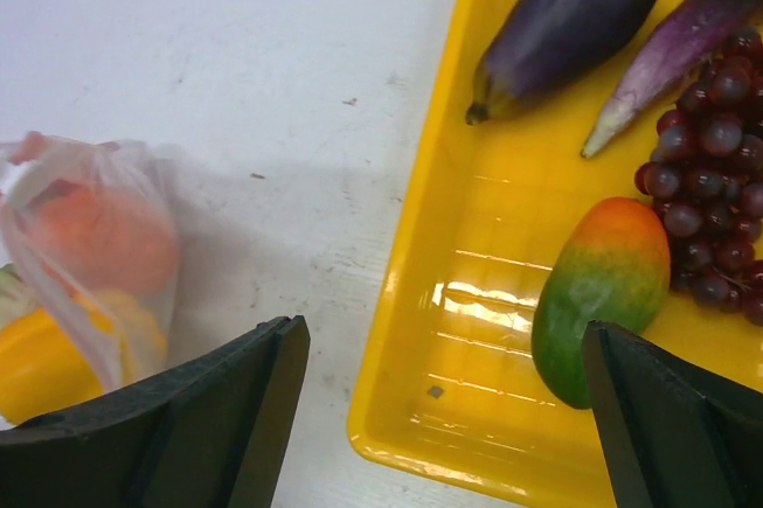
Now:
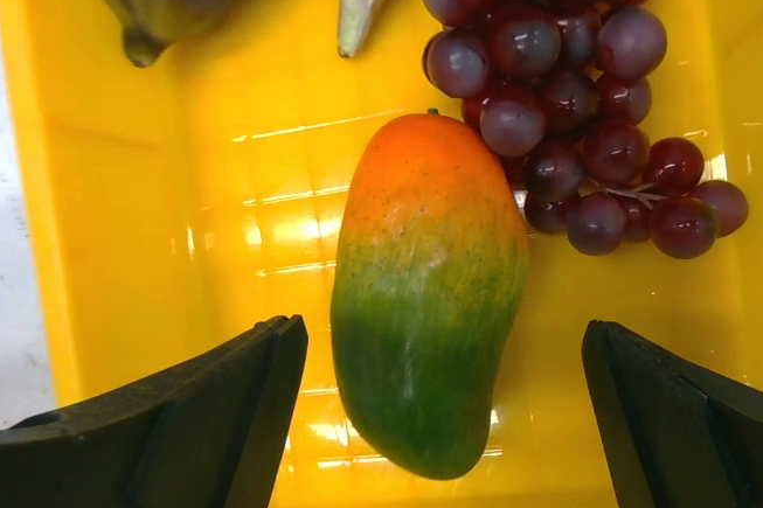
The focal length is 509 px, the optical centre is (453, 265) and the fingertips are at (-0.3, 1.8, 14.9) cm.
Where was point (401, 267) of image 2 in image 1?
[604, 270]
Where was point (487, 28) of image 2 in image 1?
[685, 168]
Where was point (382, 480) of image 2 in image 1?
[517, 408]
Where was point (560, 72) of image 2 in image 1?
[716, 202]
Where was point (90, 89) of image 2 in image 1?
[452, 128]
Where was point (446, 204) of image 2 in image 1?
[639, 246]
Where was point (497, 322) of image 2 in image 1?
[643, 319]
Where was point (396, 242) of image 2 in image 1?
[605, 255]
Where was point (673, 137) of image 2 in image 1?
out of view
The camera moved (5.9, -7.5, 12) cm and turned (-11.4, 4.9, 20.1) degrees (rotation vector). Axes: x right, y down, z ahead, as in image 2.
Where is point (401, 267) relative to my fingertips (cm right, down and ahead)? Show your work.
Match in image 1: (604, 270)
Lens distortion: small
Corrected for the turn = (604, 270) rotated by (11.4, -4.9, -20.1) degrees = (537, 125)
Shift in y = 125 - 267 = -142 px
Pixels from centre = 125 - 265 = -140 px
Depth = (focal length * move down - pixels from centre * move ahead) / shift = (509 * (-7.5) - (-140) * 12) / (-142) = (-3817.5 - (-1680)) / (-142) = -2137.5 / (-142) = 15.1 cm
Right of the camera = (x - centre x) * depth / focal length = (401 - 453) * 15.1 / 509 = -1.5 cm
Down from the camera = (y - centre y) * depth / focal length = (267 - 265) * 15.1 / 509 = 0.1 cm
From the fingertips = (right, down, depth) - fingertips = (-1.5, 0.1, 15.1) - (-0.3, 1.8, 14.9) = (-1.2, -1.7, 0.2) cm
Between the fingers? maybe
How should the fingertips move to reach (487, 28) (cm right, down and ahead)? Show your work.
Match in image 1: (685, 168)
Lens distortion: small
Corrected for the turn = (685, 168) rotated by (11.4, -4.9, -20.1) degrees = (583, -7)
Shift in x = 583 - 487 = 96 px
Pixels from centre = 583 - 453 = 130 px
Depth = (focal length * move right - pixels from centre * move ahead) / shift = (509 * 5.9 - 130 * 12) / 96 = (3003.1 - 1560) / 96 = 1443.1 / 96 = 15.0 cm
Right of the camera = (x - centre x) * depth / focal length = (487 - 453) * 15.0 / 509 = 1.0 cm
Down from the camera = (y - centre y) * depth / focal length = (28 - 265) * 15.0 / 509 = -7.0 cm
From the fingertips = (right, down, depth) - fingertips = (1.0, -7.0, 15.0) - (-0.3, 1.8, 14.9) = (1.3, -8.8, 0.1) cm
Between the fingers? no
